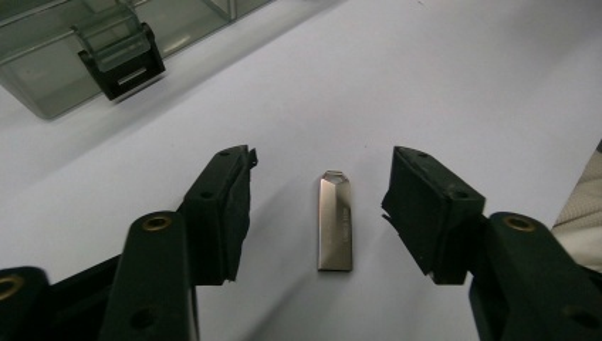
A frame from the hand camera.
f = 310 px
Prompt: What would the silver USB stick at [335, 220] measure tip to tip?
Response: 0.039 metres

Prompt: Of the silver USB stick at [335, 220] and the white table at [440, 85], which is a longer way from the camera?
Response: the white table

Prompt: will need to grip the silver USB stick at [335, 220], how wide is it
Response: 0.013 metres

